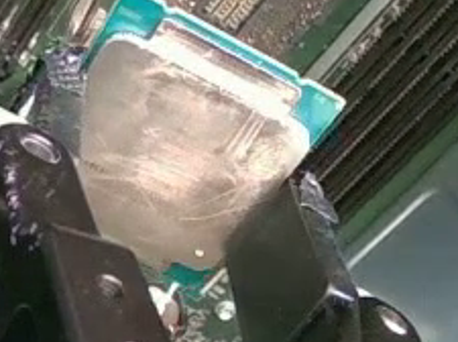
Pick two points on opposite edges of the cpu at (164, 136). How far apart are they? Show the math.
True size ≈ 3.9 cm
Edge pixels: (84, 93), (267, 192)
Size in the image = √((267 − 84)² + (192 − 93)²) = 208 px
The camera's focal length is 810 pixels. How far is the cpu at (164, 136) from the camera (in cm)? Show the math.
Distance = focal length × true size ÷ size in the image = 810 × 3.9 ÷ 208 = 15.2 cm
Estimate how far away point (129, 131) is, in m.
0.14
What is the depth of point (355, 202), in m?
0.28
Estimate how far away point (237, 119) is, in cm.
14.1
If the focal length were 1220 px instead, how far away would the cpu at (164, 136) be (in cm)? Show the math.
Distance = focal length × true size ÷ size in the image = 1220 × 3.9 ÷ 208 = 22.9 cm
